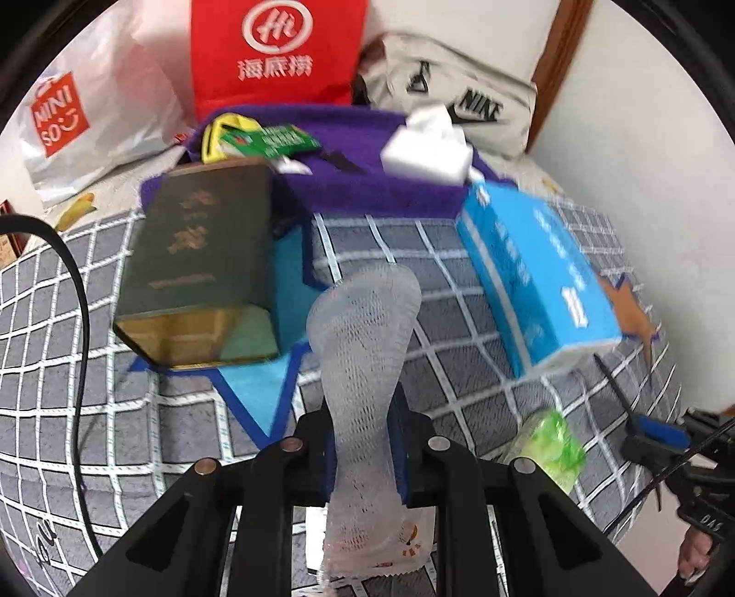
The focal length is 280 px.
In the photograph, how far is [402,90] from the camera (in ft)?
1.02

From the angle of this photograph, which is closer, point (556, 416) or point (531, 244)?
point (556, 416)

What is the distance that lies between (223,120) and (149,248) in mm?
217

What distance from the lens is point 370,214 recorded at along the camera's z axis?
22.6cm

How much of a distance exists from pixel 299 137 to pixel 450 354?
0.855 ft

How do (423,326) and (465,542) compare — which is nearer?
(465,542)

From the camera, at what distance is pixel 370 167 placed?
0.872ft

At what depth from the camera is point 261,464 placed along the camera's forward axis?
70mm

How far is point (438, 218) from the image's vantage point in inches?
9.57

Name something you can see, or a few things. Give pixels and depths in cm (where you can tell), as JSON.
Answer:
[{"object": "small snack packet", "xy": [404, 547], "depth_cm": 10.4}, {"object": "red bag", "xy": [276, 51]}, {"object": "purple towel", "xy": [368, 184], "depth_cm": 20.1}, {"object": "white mesh pouch", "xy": [363, 349]}, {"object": "white shopping bag", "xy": [92, 106]}, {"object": "white block", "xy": [427, 156], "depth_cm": 22.9}]

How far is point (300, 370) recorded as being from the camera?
0.15 meters

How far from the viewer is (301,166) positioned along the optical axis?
0.21m

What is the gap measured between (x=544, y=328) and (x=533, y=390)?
53 mm

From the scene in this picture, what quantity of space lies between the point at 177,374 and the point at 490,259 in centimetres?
22.8

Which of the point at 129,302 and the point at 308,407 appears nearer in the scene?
the point at 129,302

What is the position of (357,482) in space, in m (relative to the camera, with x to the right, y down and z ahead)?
(-0.002, 0.066, 0.100)

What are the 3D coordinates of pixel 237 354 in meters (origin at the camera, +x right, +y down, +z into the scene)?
(-0.067, 0.019, 0.139)

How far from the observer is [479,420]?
0.494ft
